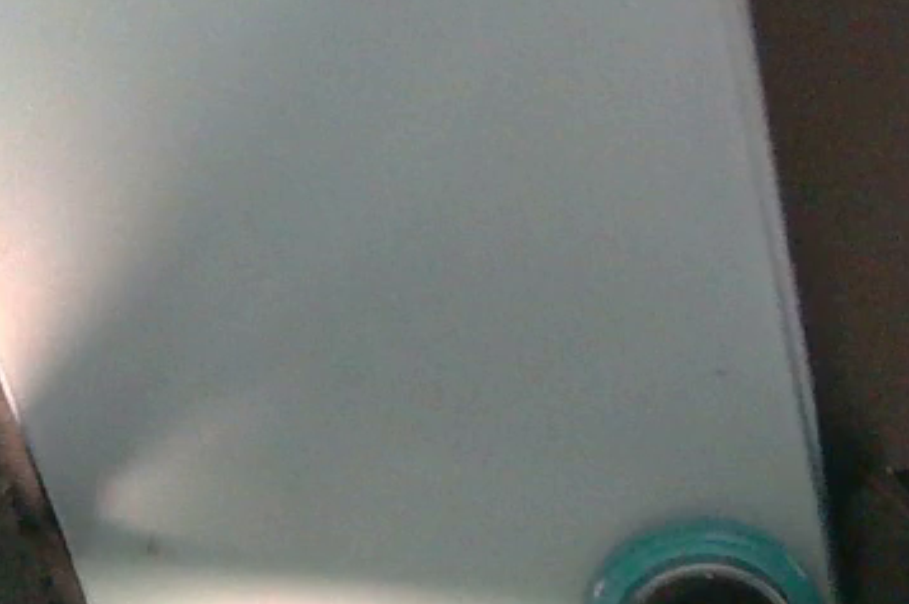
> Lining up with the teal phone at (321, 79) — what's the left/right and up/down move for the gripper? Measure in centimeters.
left by 1.0cm; up by 4.5cm
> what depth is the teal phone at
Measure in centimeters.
7.9cm
